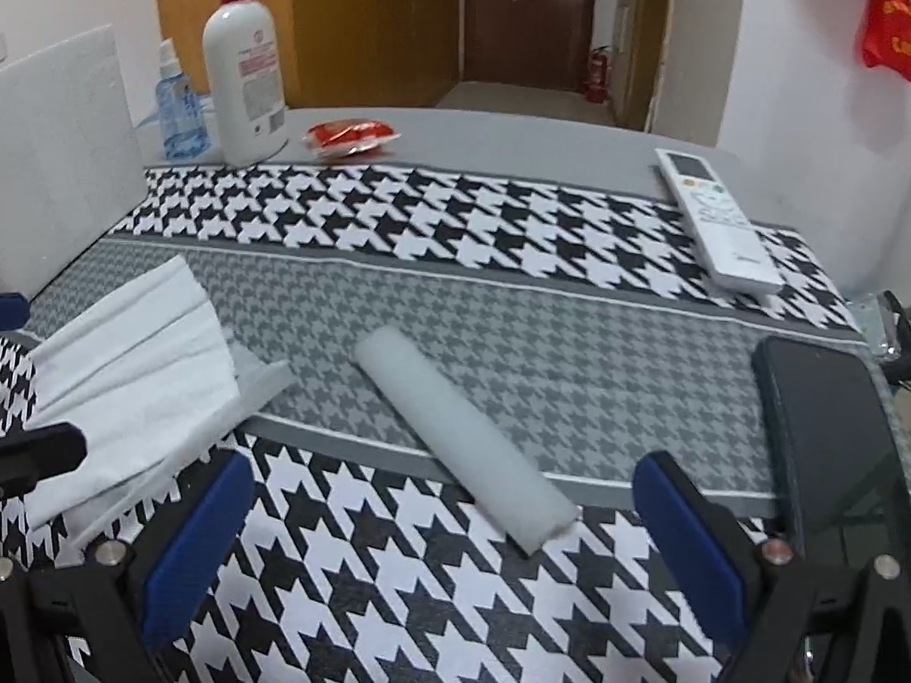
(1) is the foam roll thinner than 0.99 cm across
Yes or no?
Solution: no
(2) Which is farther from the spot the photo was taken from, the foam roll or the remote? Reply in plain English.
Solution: Probably the remote.
